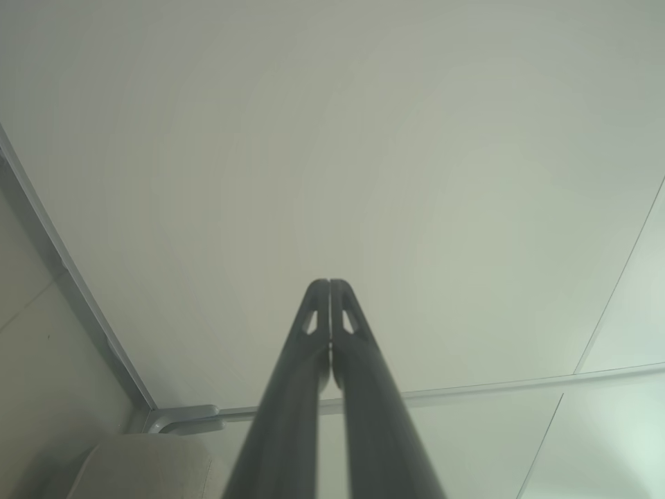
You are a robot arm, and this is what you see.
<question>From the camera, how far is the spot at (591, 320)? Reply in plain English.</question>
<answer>0.804 metres or so.</answer>
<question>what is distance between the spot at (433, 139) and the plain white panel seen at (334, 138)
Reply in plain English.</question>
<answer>0.168 metres</answer>
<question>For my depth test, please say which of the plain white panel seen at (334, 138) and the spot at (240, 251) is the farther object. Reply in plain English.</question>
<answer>The spot at (240, 251) is the more distant one.</answer>
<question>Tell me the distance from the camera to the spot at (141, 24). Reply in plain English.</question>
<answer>Close to 0.476 metres.</answer>
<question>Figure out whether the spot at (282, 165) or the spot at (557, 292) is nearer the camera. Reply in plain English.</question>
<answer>That's the spot at (282, 165).</answer>
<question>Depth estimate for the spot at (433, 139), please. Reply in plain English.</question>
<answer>About 0.582 metres.</answer>
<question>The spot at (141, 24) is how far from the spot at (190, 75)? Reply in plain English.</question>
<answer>It comes to 0.088 metres.</answer>
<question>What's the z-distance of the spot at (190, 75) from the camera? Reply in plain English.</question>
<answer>About 0.512 metres from the camera.</answer>
